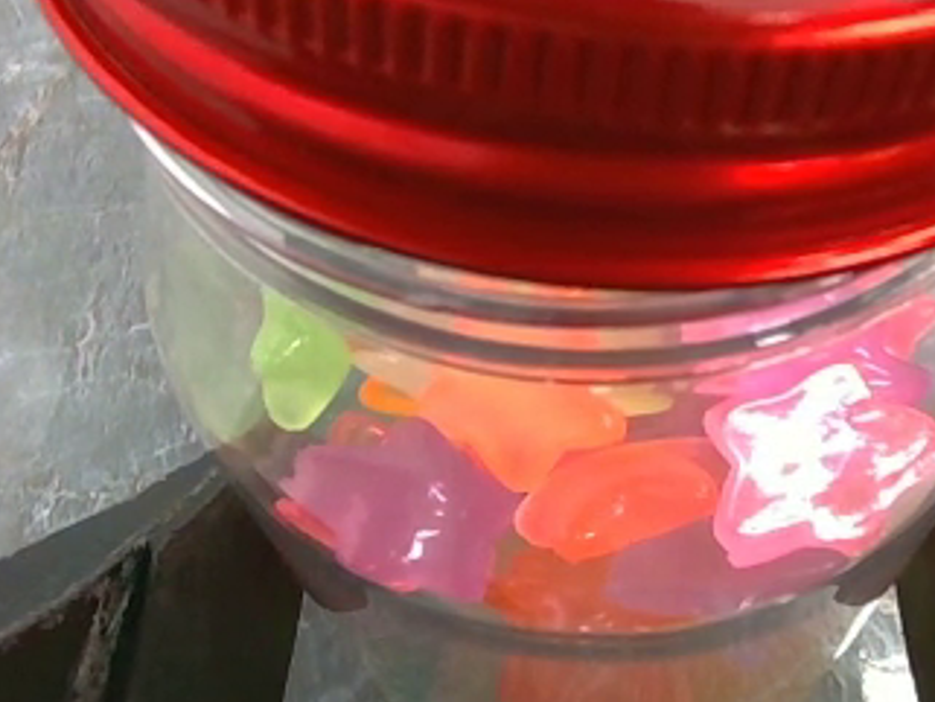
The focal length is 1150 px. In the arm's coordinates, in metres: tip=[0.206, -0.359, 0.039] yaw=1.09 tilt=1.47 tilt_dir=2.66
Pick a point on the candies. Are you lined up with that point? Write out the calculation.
Candies: at (790, 452)
Where the gripper would land if lowered vertically: (605, 429)
Offset right in the image ≈ 0.014 m
Offset up in the image ≈ -0.036 m
Image right, in the arm's axes = (cos(yaw), sin(yaw)) = (cos(1.09), sin(1.09)) = (0.462, 0.887)
Image up, in the arm's axes = (-sin(yaw), cos(yaw)) = (-0.887, 0.462)
Move = offset right × image right + offset up × image up = 0.014 × (0.462, 0.887) + (-0.036) × (-0.887, 0.462) = (0.038, -0.004) m
Goal = tip + move = (0.206, -0.359) + (0.038, -0.004) = (0.244, -0.363) m
Distance to move = √(0.038² + (-0.004)²) = 0.038 m
Lined up (within 0.02 m)? 0.038 ≥ 0.02, so no
